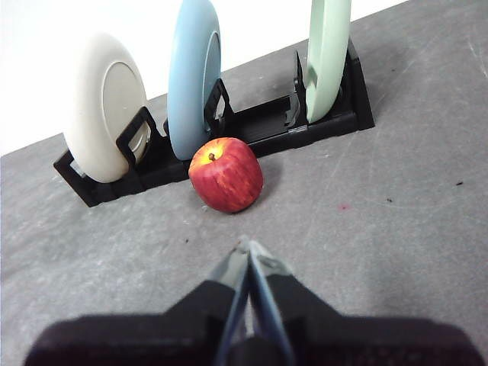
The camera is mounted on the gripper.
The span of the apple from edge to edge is 2.6 inches.
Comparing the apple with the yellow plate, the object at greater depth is the yellow plate.
